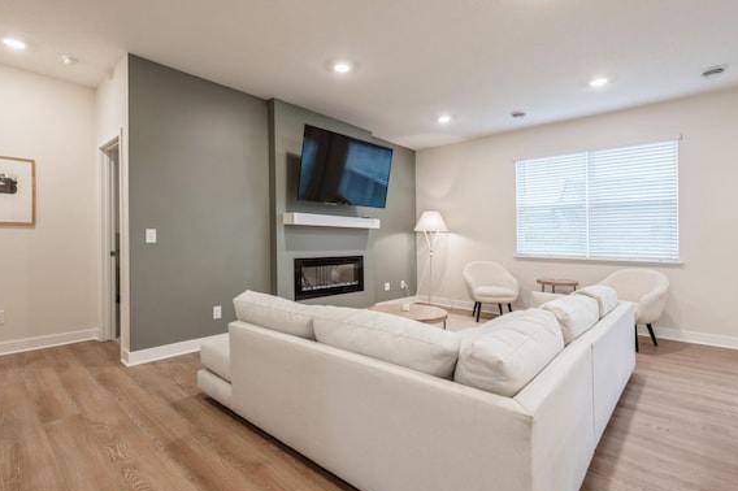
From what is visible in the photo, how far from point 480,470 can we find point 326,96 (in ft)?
12.0

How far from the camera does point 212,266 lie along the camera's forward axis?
3.57 m

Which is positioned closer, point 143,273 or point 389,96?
point 143,273

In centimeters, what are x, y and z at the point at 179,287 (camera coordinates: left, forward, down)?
(172, 334, 38)

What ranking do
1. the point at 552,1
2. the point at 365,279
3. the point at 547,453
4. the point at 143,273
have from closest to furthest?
1. the point at 547,453
2. the point at 552,1
3. the point at 143,273
4. the point at 365,279

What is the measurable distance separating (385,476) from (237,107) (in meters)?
3.57

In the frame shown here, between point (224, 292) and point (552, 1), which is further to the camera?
point (224, 292)

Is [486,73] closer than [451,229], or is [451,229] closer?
[486,73]

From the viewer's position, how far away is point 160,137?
3.20 meters

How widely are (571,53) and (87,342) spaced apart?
5.15 m

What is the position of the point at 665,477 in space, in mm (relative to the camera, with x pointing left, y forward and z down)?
(-1325, 1650, 1035)

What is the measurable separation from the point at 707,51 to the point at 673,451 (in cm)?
295

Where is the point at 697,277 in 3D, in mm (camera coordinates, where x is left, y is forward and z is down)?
(-3342, 3768, 324)

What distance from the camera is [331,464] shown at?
61.9 inches

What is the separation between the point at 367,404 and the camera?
1.40 meters

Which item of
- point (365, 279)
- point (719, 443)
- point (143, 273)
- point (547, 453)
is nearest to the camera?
point (547, 453)

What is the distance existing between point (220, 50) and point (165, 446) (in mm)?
2781

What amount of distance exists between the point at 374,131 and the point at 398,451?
4.48 meters

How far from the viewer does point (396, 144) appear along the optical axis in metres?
5.84

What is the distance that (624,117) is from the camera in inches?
165

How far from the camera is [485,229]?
533cm

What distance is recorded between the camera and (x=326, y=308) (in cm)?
177

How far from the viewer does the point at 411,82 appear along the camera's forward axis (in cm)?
350
